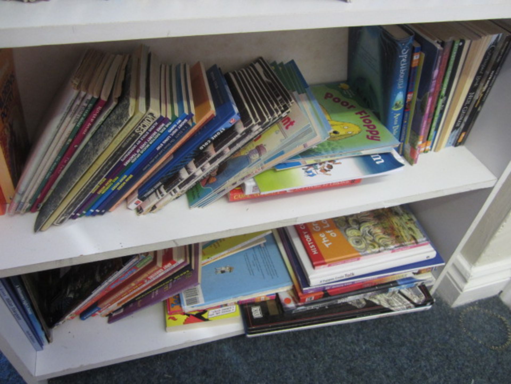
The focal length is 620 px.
the book with blue cover near <198, 139> or the hardback book near <334, 314> farther away = the hardback book
max dimension of the children's reading book near <329, 172> = 8 inches
real-world larger the book with blue cover near <198, 139>/the hardback book near <334, 314> = the hardback book
the hardback book near <334, 314> / the book with cartoon character near <345, 127> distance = 13 inches
closer to viewer the children's reading book near <329, 172> vs the orange book cover near <360, 235> = the children's reading book
